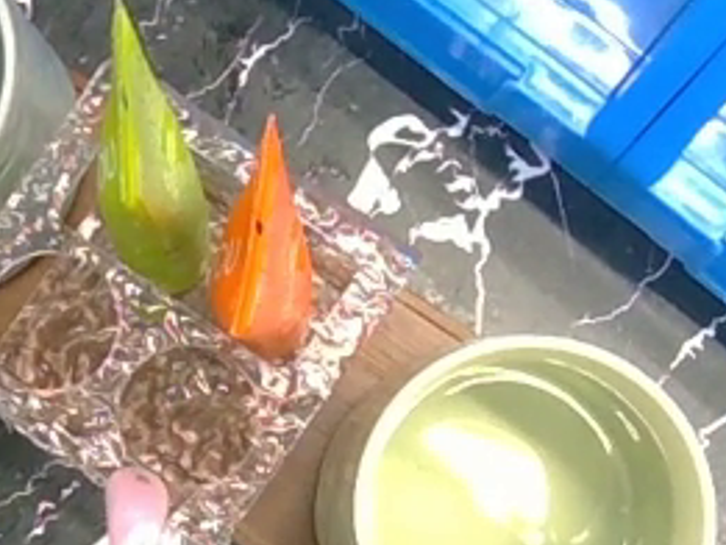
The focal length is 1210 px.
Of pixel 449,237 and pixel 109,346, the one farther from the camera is pixel 449,237.
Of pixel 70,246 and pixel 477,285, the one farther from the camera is pixel 477,285.
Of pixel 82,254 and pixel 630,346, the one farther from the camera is pixel 630,346.
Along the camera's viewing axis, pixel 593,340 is 435 mm out.
